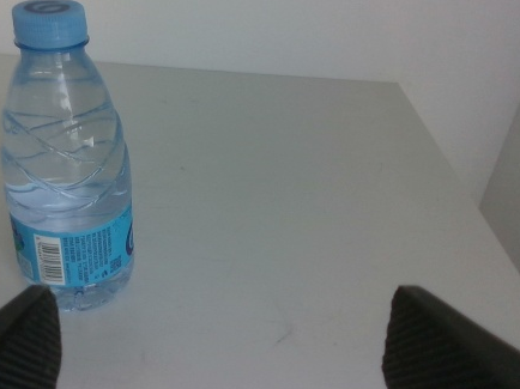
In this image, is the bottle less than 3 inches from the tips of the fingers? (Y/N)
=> N.
